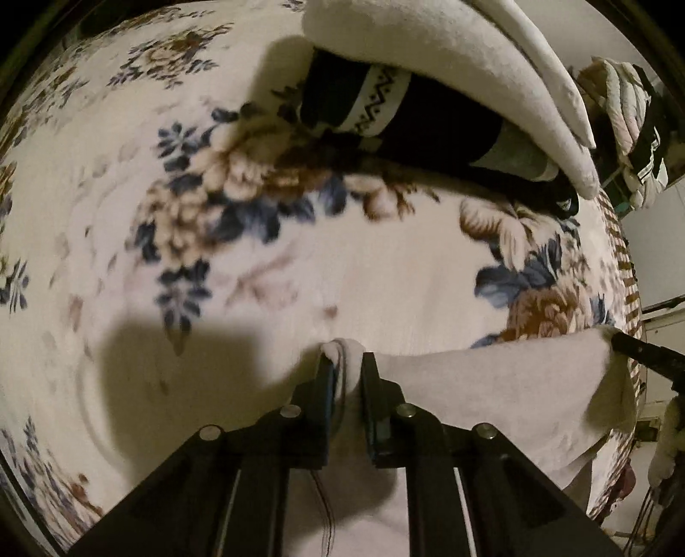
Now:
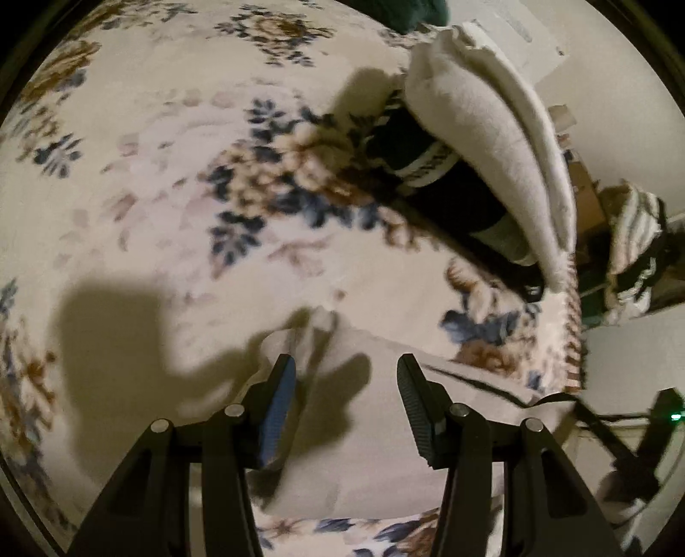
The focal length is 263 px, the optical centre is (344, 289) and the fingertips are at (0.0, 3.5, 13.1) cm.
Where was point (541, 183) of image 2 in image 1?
[531, 67]
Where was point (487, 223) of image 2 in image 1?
[486, 143]
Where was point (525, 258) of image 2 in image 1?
[546, 170]
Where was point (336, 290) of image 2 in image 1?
[322, 309]
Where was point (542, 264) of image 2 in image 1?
[567, 171]
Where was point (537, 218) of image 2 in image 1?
[544, 114]
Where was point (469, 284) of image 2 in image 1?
[492, 226]
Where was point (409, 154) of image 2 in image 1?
[344, 99]
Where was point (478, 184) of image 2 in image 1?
[453, 97]
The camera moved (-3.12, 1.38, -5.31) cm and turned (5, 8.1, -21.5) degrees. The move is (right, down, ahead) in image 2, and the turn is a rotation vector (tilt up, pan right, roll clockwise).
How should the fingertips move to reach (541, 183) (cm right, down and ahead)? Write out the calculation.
In image 1: (531, 67)
Lens distortion: too large to triangulate
Depth by eye ≈ 15.7 cm
Right of the camera ≈ 16.3 cm
Down from the camera ≈ -8.7 cm
Offset = (right, down, depth) − fingertips = (16.3, -8.7, 15.7) − (0.0, 3.5, 13.1) = (16.3, -12.2, 2.6) cm
Would the fingertips close on that exact spot? no
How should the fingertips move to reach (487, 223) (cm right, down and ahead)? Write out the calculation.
In image 1: (486, 143)
Lens distortion: too large to triangulate
Depth by eye ≈ 21.1 cm
Right of the camera ≈ 13.2 cm
Down from the camera ≈ -6.1 cm
Offset = (right, down, depth) − fingertips = (13.2, -6.1, 21.1) − (0.0, 3.5, 13.1) = (13.2, -9.6, 8.0) cm
Would the fingertips close on that exact spot? no
